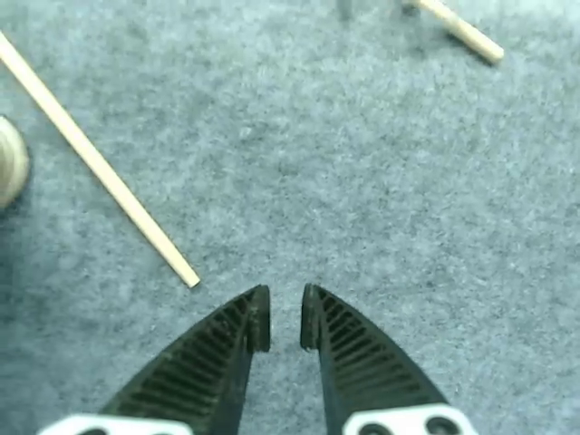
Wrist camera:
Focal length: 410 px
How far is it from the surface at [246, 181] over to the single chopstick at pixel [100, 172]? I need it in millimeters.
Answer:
50 millimeters.
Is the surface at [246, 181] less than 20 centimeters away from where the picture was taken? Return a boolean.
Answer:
True
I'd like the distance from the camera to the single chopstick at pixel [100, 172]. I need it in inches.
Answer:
5.6 inches.
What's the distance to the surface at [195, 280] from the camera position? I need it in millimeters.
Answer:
147 millimeters.
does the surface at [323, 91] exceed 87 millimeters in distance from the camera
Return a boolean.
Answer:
True
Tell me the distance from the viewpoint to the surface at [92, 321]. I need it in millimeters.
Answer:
147 millimeters.
